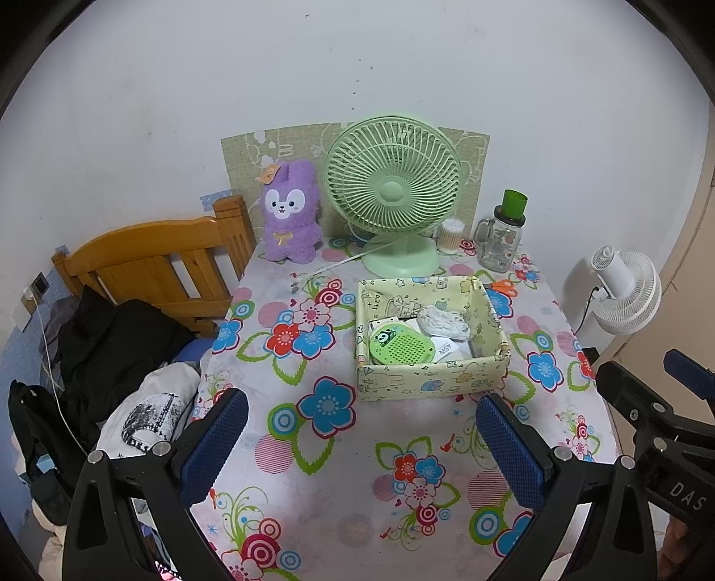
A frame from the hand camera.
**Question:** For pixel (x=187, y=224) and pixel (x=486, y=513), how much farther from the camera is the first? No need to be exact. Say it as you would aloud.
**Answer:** three hundred twelve millimetres

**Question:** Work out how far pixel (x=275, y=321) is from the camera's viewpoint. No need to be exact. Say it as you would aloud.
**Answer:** four hundred eighty-six millimetres

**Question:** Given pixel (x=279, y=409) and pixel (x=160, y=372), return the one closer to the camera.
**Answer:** pixel (x=279, y=409)

